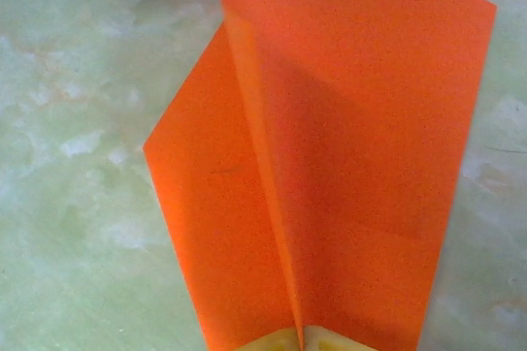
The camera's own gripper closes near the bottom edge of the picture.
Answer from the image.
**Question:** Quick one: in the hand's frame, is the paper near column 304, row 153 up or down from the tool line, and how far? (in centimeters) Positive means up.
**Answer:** 3.5

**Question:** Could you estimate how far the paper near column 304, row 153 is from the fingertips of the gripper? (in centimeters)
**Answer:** 5.8

